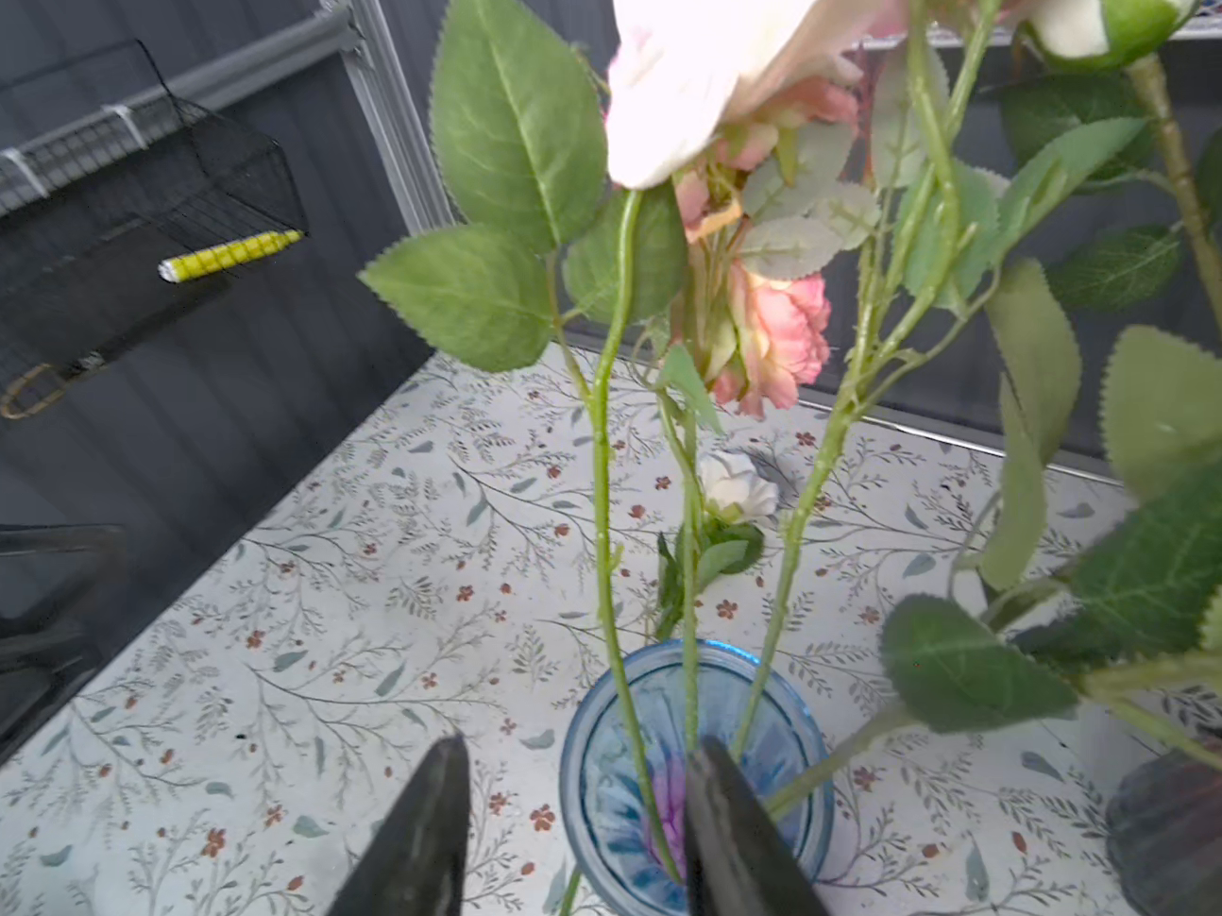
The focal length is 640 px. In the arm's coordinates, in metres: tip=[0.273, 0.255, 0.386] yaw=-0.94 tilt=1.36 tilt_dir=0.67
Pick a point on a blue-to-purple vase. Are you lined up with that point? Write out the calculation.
Blue-to-purple vase: at (601, 796)
Spot straight below the gripper: below the picture
Offset right in the picture ≈ -0.023 m
Offset up in the picture ≈ 0.064 m
Picture right, in the arm's axes = (cos(yaw), sin(yaw)) = (cos(-0.94), sin(-0.94)) = (0.590, -0.808)
Picture up, in the arm's axes = (-sin(yaw), cos(yaw)) = (0.808, 0.590)
Move = offset right * picture right + offset up * picture up = -0.023 * (0.590, -0.808) + 0.064 * (0.808, 0.590) = (0.038, 0.056) m
New position = tip + move = (0.273, 0.255) + (0.038, 0.056) = (0.311, 0.311) m
Distance to move = sqrt(0.038^2 + 0.056^2) = 0.068 m
Lined up (within 0.02 m)? 0.068 >= 0.02, so no
